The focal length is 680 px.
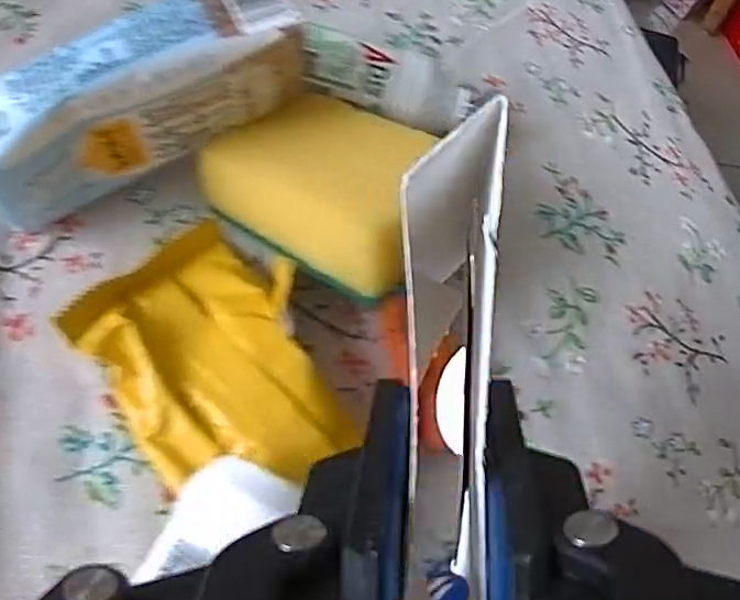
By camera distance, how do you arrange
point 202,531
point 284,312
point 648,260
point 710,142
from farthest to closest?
point 710,142
point 648,260
point 284,312
point 202,531

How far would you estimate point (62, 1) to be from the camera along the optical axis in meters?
0.271

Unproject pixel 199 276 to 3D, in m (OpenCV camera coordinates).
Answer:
(-0.059, -0.007, 0.228)

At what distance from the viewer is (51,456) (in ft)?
0.626

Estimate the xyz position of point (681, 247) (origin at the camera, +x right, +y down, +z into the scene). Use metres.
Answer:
(0.154, -0.024, 0.310)

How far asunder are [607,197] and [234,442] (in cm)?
21.5

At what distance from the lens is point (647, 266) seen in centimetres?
29.8

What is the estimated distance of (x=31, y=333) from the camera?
0.207m

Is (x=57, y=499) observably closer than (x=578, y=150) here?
Yes

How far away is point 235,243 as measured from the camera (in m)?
0.245

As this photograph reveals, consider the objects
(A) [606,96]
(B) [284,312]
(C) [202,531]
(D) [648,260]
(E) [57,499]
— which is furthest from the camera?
(A) [606,96]

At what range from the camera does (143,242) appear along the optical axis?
235 mm

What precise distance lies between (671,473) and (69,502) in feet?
0.722

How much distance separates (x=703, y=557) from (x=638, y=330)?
0.340 ft

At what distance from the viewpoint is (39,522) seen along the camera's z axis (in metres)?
0.180

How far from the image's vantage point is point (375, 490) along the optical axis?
8.9 centimetres

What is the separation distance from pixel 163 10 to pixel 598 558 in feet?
0.643

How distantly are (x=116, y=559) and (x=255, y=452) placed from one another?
56 mm

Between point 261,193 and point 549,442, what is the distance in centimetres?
13.6

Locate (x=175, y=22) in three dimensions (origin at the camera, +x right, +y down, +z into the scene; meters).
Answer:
(-0.063, -0.085, 0.193)

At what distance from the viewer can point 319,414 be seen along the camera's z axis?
8.09 inches

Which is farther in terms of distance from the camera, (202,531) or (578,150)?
(578,150)

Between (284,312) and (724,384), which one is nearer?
(284,312)
